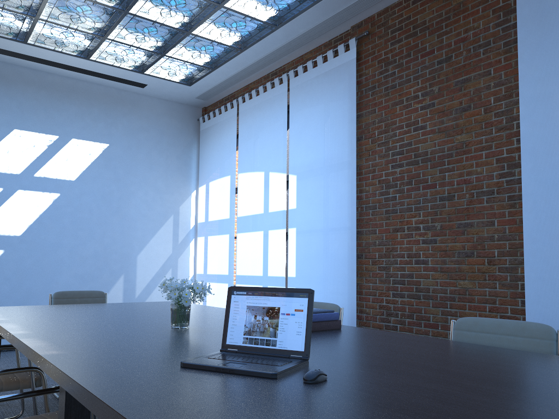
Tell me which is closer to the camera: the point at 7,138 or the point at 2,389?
the point at 2,389

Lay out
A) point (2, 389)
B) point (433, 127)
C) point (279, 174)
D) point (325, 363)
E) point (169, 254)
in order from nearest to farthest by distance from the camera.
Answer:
1. point (325, 363)
2. point (2, 389)
3. point (433, 127)
4. point (279, 174)
5. point (169, 254)

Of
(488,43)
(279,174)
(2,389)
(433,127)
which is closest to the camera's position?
(2,389)

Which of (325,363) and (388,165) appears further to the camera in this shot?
(388,165)

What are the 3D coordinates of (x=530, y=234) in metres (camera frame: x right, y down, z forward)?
(1.96, 0.04, 3.77)

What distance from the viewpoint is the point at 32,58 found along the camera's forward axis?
734 centimetres

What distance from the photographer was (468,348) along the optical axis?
224 cm

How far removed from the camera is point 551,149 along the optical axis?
3.68 m

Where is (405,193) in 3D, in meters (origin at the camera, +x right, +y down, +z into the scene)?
(1.27, -0.35, 4.87)

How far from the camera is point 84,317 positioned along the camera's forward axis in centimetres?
337

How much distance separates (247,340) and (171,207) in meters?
6.49

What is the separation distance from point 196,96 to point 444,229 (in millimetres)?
5062

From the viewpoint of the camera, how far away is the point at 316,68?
5986 millimetres

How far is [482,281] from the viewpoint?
13.6ft

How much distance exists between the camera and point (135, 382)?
149cm

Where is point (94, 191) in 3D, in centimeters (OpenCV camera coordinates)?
(-283, -57, 741)

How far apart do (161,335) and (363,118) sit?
12.2ft

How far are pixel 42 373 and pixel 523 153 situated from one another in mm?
3716

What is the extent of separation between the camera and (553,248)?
3630mm

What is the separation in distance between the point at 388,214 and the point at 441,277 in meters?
0.90

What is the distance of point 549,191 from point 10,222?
6.53 m

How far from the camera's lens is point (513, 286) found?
3932 mm
